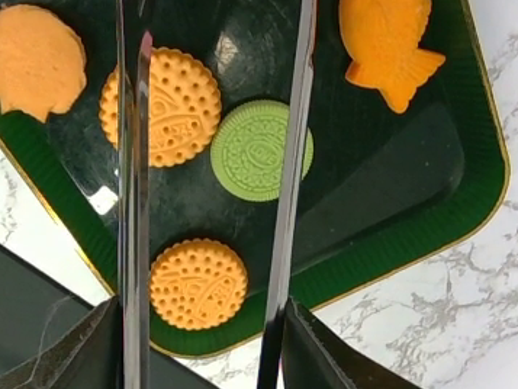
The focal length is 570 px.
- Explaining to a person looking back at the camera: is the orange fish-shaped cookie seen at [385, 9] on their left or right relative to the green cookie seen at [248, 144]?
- left
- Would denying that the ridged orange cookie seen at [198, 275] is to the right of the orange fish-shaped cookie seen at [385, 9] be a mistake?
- no
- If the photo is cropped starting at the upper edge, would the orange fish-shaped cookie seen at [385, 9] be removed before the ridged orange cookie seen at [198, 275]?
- yes
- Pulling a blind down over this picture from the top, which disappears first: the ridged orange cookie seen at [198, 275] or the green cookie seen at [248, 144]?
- the green cookie
